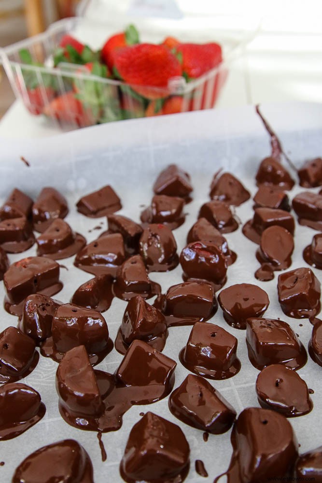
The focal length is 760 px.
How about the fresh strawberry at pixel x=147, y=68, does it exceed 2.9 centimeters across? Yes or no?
Yes.
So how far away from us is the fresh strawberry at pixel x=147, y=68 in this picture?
Roughly 50.7 centimeters.
